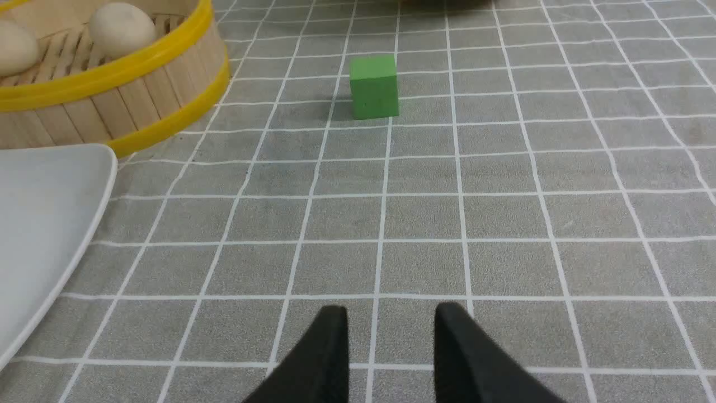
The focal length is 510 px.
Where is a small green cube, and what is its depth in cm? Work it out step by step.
Position in the image: (375, 86)
Edge pixels: (371, 57), (377, 118)
Span in the image = √((377 − 371)² + (118 − 57)²) = 61 px
Actual span ≈ 4.6 cm
Distance = focal length × actual span / span in the image = 510 × 4.6 / 61 = 38.5 cm
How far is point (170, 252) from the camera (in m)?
0.304
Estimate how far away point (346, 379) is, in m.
0.109
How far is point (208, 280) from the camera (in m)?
0.285
